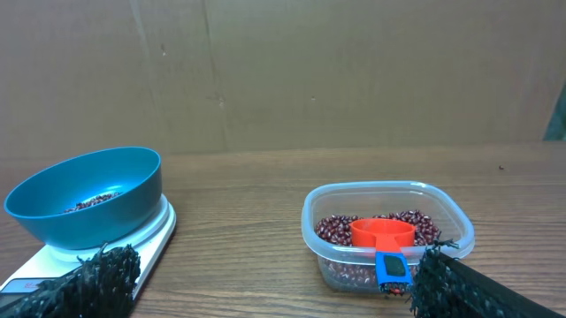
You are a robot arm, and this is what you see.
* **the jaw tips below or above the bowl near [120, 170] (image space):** below
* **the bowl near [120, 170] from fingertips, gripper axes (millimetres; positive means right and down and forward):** -243, 125, 309
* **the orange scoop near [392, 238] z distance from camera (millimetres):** 260
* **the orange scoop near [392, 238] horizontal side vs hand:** right
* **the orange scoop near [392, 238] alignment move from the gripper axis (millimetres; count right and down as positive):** 101, 104
